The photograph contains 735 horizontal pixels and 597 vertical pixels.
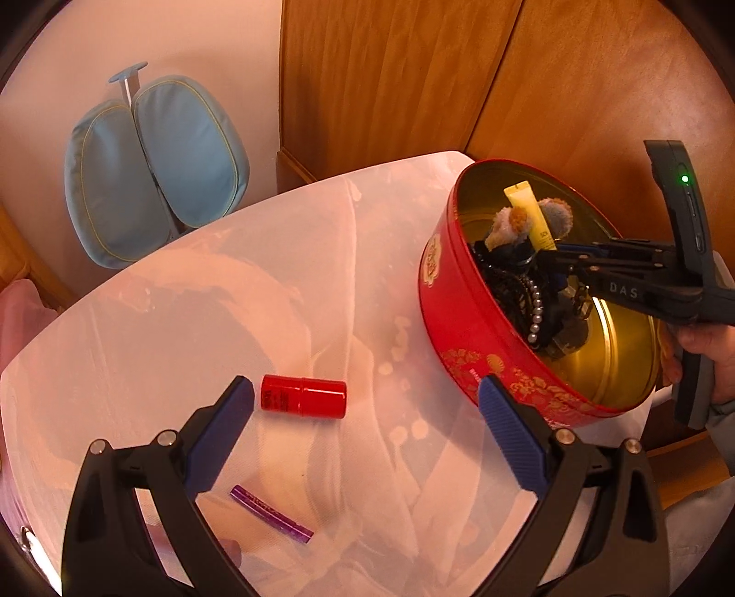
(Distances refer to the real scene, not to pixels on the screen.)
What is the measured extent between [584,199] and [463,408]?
281mm

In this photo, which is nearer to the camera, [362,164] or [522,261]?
[522,261]

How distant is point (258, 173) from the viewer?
1014 millimetres

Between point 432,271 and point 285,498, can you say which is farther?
point 432,271

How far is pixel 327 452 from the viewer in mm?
167

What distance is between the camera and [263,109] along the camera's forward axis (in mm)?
789

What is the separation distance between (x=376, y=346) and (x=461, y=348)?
6.4 cm

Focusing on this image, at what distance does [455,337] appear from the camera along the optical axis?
7.23 inches

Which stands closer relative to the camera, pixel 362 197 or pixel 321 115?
pixel 362 197

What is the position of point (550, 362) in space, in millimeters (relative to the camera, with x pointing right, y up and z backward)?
(175, -58, -220)

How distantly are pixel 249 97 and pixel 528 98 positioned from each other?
864 millimetres

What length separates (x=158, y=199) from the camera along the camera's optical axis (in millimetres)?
481

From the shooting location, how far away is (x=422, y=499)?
156 mm

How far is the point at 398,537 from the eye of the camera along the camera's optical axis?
0.140 metres

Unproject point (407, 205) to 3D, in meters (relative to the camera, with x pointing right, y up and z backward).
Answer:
(0.047, 0.108, -0.300)

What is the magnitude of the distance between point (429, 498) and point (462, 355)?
10.5cm

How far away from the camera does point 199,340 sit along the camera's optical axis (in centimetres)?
19.0
